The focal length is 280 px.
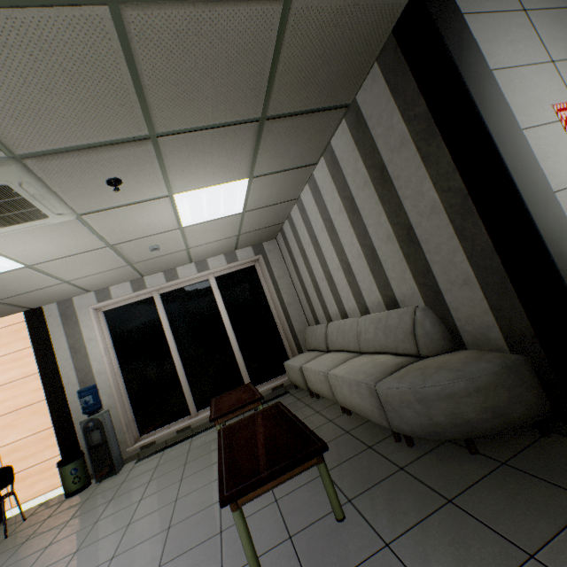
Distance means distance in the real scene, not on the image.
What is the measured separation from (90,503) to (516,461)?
5111mm

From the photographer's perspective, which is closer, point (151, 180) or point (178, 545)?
point (178, 545)

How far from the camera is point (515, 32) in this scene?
2.18 metres

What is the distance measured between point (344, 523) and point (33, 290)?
5343mm

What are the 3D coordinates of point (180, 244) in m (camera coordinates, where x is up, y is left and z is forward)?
(0.67, 1.80, 4.95)

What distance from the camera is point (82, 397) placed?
16.1ft

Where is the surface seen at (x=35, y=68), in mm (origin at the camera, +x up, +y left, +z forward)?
(1227, 1414, 1619)

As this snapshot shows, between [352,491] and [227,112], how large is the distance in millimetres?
3298

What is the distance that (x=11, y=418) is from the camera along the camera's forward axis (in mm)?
4969

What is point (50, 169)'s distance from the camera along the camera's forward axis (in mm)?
2346

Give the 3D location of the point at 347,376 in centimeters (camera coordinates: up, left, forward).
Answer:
(-106, -74, 325)

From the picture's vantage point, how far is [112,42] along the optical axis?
1.63 m

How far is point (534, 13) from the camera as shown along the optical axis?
7.50 feet

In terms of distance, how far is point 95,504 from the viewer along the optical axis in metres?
3.89

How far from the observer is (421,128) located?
90.9 inches

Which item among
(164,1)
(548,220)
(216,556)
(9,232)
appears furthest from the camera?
(9,232)

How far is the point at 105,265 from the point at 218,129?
3262 millimetres

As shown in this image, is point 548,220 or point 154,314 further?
point 154,314

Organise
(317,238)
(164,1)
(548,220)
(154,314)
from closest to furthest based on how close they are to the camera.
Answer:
(164,1) → (548,220) → (317,238) → (154,314)

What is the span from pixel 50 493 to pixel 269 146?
6633 millimetres

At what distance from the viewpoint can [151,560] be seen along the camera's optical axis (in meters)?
2.33

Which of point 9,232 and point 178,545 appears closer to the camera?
point 178,545

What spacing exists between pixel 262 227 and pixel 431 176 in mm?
3643
